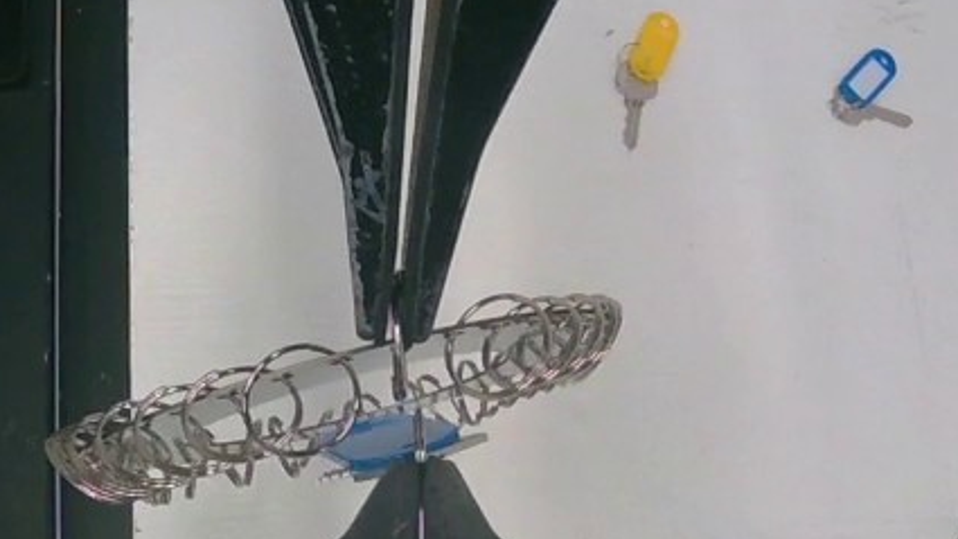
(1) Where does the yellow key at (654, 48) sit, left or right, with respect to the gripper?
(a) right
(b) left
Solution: (a) right
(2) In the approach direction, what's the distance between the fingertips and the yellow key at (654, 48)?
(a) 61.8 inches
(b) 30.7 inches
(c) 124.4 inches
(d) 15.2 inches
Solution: (d) 15.2 inches
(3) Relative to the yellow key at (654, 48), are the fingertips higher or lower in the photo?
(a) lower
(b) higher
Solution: (a) lower
